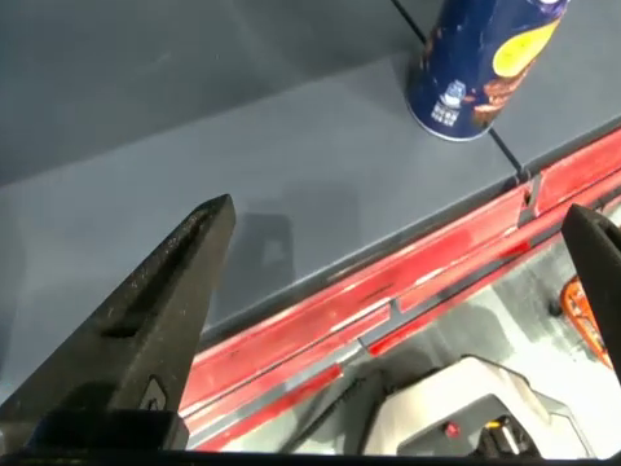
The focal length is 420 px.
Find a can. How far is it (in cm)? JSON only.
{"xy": [489, 36], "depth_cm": 21.4}
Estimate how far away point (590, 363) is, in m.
1.194
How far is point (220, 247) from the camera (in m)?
0.117
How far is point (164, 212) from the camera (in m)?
0.246
